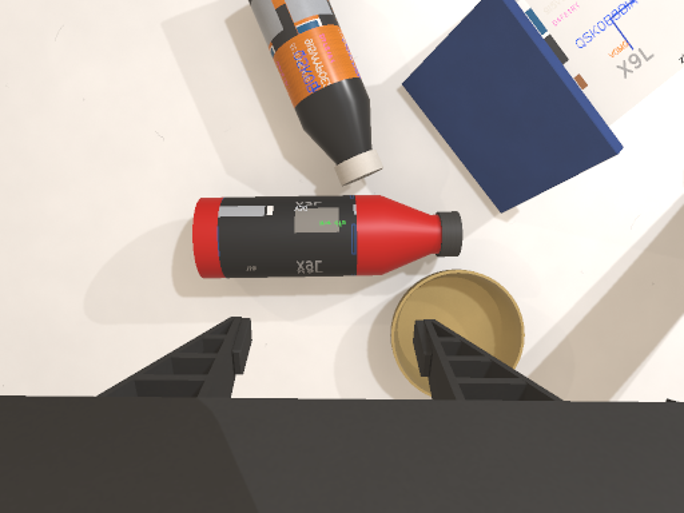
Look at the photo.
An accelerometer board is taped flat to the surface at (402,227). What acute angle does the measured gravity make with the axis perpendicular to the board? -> 26 degrees
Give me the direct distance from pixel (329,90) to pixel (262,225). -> 9.1cm
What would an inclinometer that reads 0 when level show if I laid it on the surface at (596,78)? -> 0 degrees
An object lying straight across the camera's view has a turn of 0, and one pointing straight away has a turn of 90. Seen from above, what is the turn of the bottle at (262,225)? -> 1 degree
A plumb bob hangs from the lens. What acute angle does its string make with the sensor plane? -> 86 degrees
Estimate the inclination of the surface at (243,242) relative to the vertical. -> 85 degrees
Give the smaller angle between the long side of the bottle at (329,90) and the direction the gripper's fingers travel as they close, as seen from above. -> 66 degrees
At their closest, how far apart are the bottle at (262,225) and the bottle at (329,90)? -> 0.6cm
